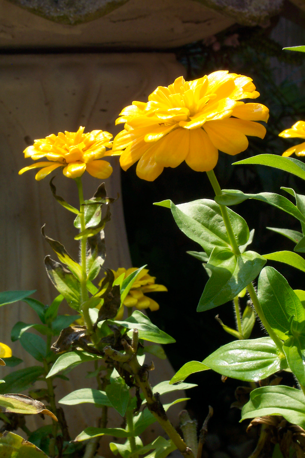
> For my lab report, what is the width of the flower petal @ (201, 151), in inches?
0.6
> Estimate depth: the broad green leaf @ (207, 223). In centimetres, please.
31.3
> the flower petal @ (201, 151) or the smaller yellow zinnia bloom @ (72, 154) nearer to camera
flower petal
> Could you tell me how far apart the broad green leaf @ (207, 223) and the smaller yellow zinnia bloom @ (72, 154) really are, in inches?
3.6
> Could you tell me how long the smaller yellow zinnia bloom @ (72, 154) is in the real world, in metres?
0.058
